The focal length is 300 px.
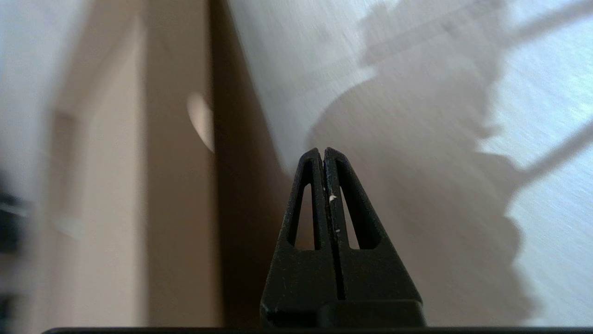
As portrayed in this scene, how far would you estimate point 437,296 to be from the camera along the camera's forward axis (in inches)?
6.58

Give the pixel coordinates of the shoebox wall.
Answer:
[176, 209]

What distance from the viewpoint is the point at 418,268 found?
0.171 m
